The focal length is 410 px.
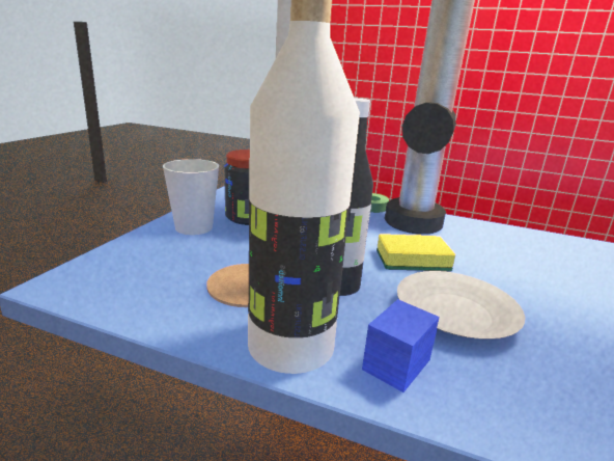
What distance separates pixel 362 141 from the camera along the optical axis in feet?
1.502

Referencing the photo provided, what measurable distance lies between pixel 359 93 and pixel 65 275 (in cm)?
75.9

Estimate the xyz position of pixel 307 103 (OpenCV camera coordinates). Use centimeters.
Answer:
(0.0, -9.1, 29.5)

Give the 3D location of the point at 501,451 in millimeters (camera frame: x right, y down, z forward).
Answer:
(150, 170, 322)

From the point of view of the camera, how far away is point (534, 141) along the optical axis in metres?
0.913

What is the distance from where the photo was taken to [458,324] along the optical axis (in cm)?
46.7

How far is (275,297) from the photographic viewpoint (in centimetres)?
35.6

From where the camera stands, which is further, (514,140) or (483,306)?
(514,140)

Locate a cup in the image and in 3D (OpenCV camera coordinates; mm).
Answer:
[192,193], at (-172, -55, 618)

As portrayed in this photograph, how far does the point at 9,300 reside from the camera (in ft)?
1.523

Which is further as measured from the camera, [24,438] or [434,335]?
[24,438]

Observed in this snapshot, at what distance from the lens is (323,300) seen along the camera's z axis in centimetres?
36.3

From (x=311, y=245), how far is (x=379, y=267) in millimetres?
277

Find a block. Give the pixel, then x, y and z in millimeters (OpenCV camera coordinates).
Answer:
(399, 344), at (80, 98, 359)

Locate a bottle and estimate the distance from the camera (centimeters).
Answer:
(299, 195), 31.7 centimeters

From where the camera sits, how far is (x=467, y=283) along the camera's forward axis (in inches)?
20.98

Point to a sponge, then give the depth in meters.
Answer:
(415, 252), 0.579 meters

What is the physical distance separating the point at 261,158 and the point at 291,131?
3.5 cm

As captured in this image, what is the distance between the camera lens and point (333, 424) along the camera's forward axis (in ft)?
1.167

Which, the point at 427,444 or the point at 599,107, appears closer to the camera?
the point at 427,444

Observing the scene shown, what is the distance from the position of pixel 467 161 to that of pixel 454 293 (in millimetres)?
543
